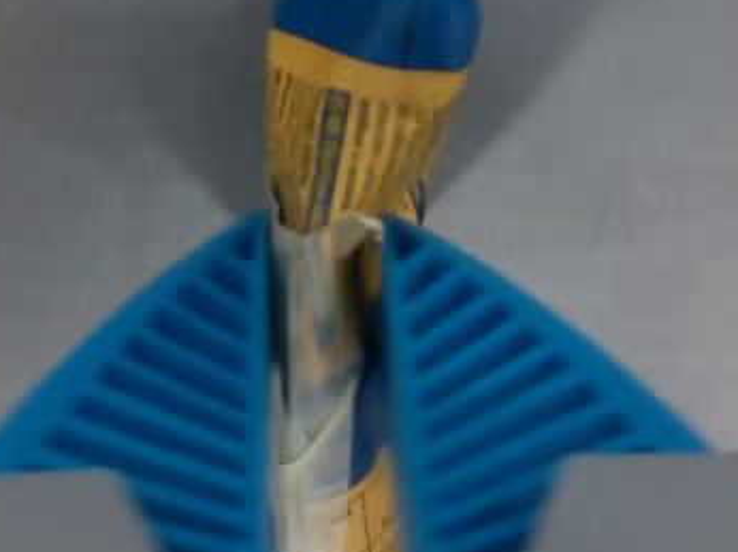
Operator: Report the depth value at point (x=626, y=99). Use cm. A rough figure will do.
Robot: 21 cm.
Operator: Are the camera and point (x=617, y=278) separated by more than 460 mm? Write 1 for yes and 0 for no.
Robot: 0
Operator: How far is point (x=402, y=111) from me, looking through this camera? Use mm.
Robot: 167 mm.
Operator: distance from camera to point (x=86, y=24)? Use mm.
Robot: 196 mm.
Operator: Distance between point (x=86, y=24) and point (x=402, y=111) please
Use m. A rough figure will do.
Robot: 0.06 m.
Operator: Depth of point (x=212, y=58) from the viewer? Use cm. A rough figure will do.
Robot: 20 cm.
